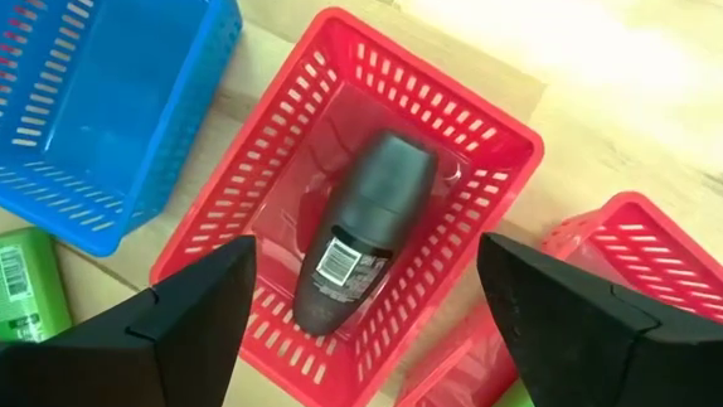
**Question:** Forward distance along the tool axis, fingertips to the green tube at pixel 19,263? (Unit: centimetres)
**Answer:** Approx. 10.4 centimetres.

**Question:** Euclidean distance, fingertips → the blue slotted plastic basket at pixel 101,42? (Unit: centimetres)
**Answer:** 23.2 centimetres from the fingertips.

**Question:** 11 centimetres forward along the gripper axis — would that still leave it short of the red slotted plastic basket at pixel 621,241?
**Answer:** no

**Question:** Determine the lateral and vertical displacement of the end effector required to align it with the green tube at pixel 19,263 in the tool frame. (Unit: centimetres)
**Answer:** The gripper should go 19.2 centimetres left and 6.7 centimetres down.

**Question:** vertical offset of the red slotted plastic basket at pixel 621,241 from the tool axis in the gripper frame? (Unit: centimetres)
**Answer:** The gripper should go 3.7 centimetres down.

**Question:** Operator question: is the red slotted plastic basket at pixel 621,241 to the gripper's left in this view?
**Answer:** no

